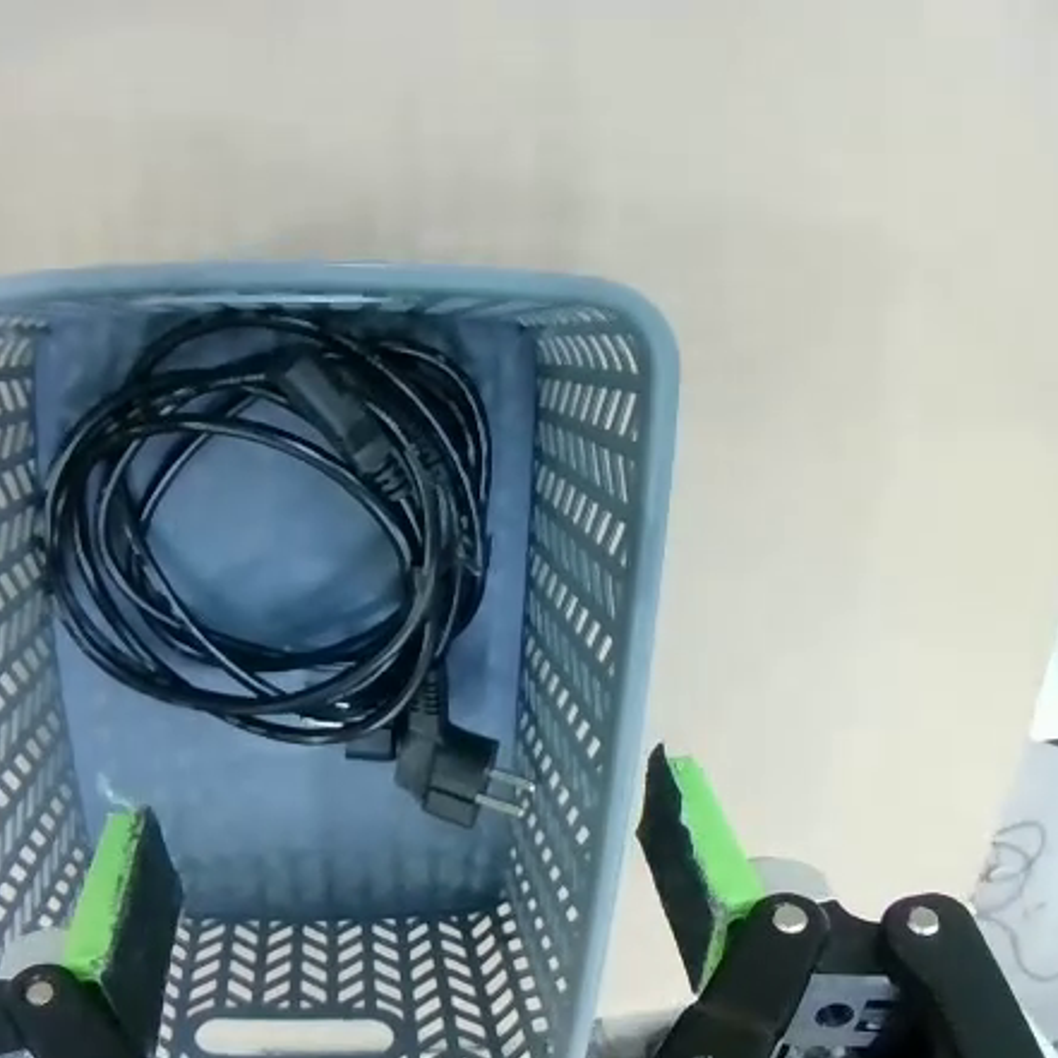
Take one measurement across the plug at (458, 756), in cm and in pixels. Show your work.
Real span ≈ 3.7 cm
Opposite edges: (414, 792), (483, 737)
Span in the image = sqrt((483 - 414)^2 + (792 - 737)^2) = 88 px
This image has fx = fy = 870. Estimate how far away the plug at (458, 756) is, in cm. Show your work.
Distance = focal length * real span / span in the image = 870 * 3.7 / 88 = 36.6 cm
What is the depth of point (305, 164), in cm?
30.3
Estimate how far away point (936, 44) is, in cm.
29.4
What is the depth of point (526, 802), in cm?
36.4
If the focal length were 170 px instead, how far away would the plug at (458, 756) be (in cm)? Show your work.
Distance = focal length * real span / span in the image = 170 * 3.7 / 88 = 7.1 cm
